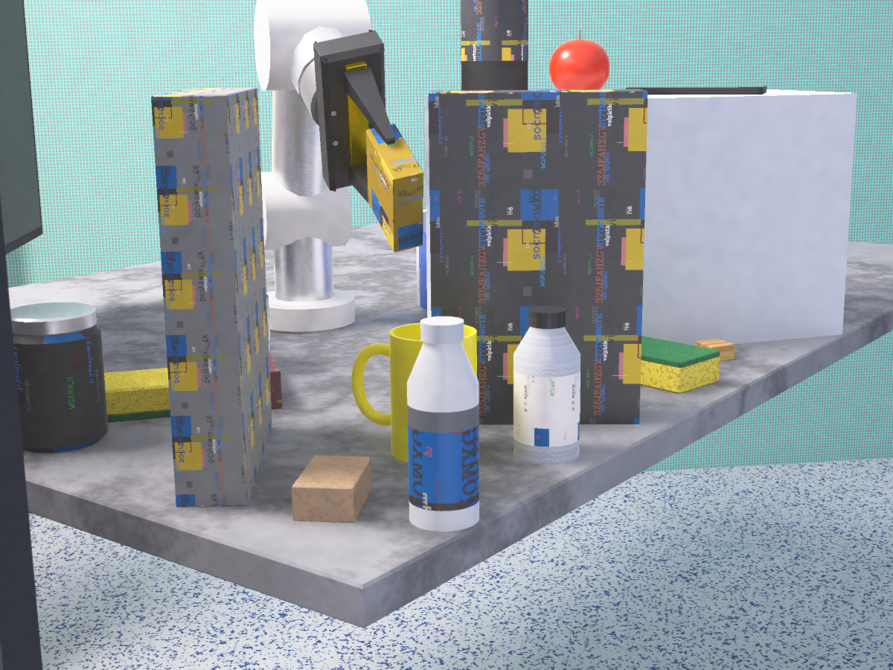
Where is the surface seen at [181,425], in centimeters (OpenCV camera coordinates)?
(-19.3, 6.6, 90.0)

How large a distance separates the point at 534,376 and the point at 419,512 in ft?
0.58

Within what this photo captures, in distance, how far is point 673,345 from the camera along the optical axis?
4.142ft

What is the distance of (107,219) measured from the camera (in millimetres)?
3307

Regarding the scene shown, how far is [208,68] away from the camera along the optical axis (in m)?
3.26

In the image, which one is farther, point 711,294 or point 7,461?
point 711,294

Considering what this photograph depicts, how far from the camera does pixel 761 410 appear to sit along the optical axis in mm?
3688

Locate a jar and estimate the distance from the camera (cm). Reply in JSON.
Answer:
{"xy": [59, 376], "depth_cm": 102.6}

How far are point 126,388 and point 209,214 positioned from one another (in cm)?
32.0

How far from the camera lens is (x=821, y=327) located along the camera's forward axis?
1.44 m

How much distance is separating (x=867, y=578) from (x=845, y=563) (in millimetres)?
92

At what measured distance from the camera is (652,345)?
126.6cm

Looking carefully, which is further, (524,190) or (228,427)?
(524,190)

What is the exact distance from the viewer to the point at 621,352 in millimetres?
1092

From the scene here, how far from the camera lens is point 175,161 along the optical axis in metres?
0.86

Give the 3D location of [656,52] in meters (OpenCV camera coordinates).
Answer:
(0.580, -0.780, 3.411)

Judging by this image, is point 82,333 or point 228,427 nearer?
point 228,427

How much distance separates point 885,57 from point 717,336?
243.7cm
